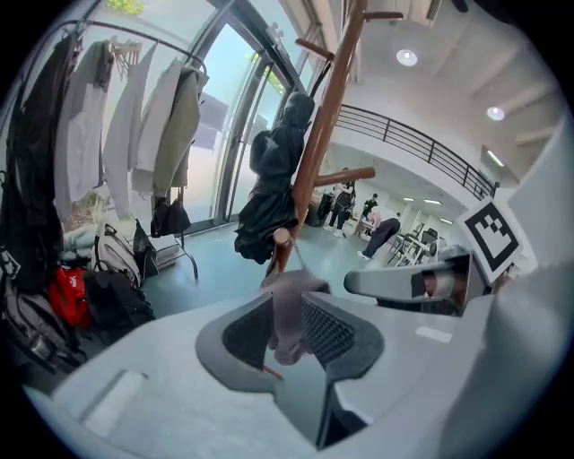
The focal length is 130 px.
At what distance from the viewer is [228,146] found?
1308 millimetres

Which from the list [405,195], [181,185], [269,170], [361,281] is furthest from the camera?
[405,195]

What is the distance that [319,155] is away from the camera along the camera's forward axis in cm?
17.9

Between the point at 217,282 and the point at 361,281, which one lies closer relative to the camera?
the point at 361,281

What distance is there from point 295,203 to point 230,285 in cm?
107.9

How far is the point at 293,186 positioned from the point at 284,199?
2.5 centimetres

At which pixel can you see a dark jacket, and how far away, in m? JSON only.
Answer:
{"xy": [273, 193], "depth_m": 0.187}

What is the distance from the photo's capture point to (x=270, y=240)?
0.208m

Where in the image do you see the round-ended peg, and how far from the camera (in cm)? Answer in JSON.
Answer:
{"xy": [281, 238], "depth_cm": 18.6}

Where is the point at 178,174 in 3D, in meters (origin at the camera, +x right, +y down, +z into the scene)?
(-0.552, -0.276, 0.559)

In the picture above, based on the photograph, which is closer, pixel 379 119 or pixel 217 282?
pixel 217 282

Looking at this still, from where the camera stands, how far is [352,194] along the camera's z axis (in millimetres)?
2845

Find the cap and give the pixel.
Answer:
[287,305]

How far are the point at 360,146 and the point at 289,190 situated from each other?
4102mm

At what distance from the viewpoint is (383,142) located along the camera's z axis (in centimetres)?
281.6

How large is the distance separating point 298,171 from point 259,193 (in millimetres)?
65

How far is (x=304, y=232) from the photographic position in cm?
262.4

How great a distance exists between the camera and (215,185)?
146.8cm

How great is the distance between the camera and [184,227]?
0.800m

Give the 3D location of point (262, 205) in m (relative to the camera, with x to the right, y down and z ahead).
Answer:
(-0.035, -0.032, 0.191)
